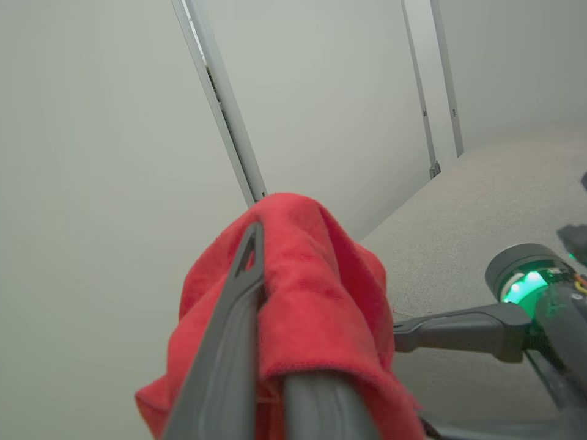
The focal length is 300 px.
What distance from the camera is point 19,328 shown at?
1.532 ft

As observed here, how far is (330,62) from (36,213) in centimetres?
91.1

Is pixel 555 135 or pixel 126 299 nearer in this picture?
pixel 126 299

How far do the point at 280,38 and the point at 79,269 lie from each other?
767mm

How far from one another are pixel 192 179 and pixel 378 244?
0.443m

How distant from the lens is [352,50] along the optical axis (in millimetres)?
1056

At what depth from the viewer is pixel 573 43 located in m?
0.956

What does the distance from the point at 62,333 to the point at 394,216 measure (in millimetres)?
767

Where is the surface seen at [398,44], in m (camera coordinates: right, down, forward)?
(0.454, -0.754, 1.275)

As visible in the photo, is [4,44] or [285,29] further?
[285,29]

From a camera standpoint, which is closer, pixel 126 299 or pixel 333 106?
pixel 126 299

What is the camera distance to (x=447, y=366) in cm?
40.2

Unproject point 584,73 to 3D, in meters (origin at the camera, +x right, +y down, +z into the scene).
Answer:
(0.959, -0.484, 0.973)

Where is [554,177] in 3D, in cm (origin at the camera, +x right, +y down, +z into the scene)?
(58.7, -9.6, 68.3)

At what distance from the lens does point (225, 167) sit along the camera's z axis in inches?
28.92

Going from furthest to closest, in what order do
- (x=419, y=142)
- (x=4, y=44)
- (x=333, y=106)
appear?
1. (x=419, y=142)
2. (x=333, y=106)
3. (x=4, y=44)

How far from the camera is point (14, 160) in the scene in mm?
450

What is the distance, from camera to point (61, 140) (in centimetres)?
49.4

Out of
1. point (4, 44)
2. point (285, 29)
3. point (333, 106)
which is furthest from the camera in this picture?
point (333, 106)

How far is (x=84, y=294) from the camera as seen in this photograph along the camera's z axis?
533mm

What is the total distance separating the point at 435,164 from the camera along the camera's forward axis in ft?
5.043

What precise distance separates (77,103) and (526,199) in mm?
893

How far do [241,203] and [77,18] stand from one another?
49.8 centimetres
